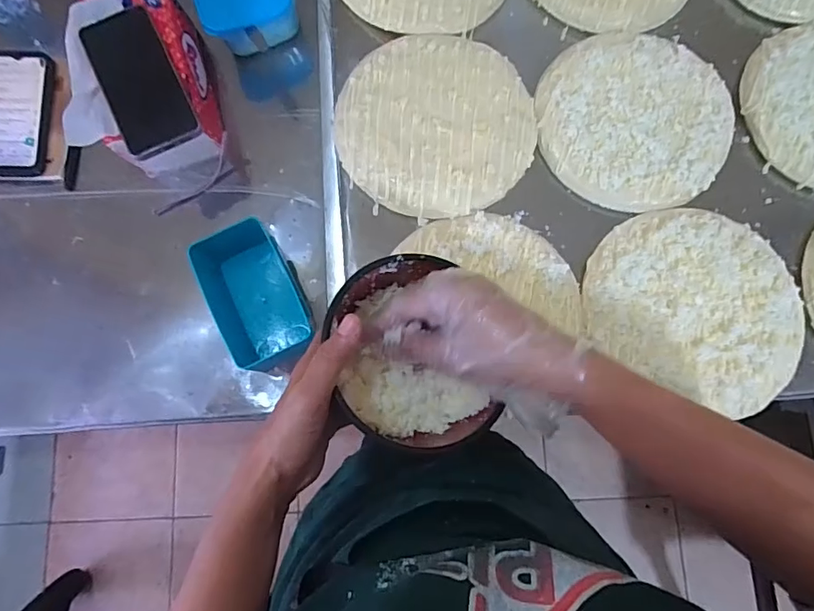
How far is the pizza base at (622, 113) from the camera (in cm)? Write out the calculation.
Edges: (535, 115), (735, 115)
True span across the view ≈ 21.0 cm
Apparent span = 735 - 535 = 200 px
Focal length ≈ 500 px
Distance from the camera = focal length · true span / apparent span = 500 · 21.0 / 200 = 52.5 cm
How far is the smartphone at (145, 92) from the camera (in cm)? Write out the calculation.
Edges: (109, 16), (169, 149)
True span across the view ≈ 15.7 cm
Apparent span = √((169 - 109)² + (149 - 16)²) = 146 px
Distance from the camera = focal length · true span / apparent span = 500 · 15.7 / 146 = 53.8 cm
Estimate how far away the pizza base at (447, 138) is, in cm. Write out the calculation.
Edges: (333, 127), (537, 127)
True span across the view ≈ 20.9 cm
Apparent span = 537 - 333 = 204 px
Distance from the camera = focal length · true span / apparent span = 500 · 20.9 / 204 = 51.2 cm
